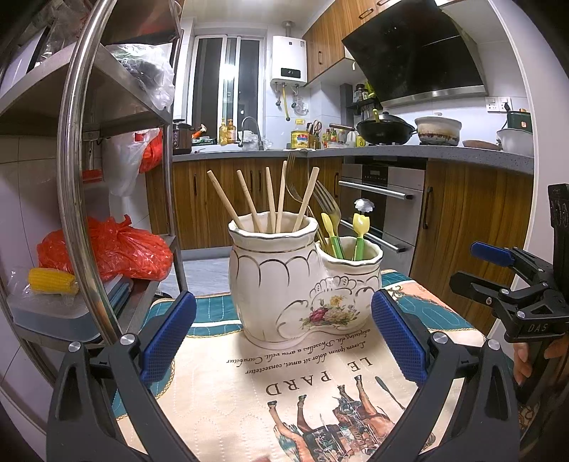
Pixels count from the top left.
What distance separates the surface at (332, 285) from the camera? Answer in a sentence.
From where the picture was taken, the surface at (332, 285) is about 20.8 cm away.
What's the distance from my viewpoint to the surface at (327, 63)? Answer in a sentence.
The surface at (327, 63) has a depth from the camera of 135.8 cm.
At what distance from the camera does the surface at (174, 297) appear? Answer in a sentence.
Looking through the camera, the surface at (174, 297) is about 111.0 cm away.
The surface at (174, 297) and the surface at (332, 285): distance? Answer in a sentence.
The vector from the surface at (174, 297) to the surface at (332, 285) has a length of 116.4 cm.
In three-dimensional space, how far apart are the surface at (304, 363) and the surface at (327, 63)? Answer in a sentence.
From the surface at (304, 363) to the surface at (327, 63) it is 194.2 cm.
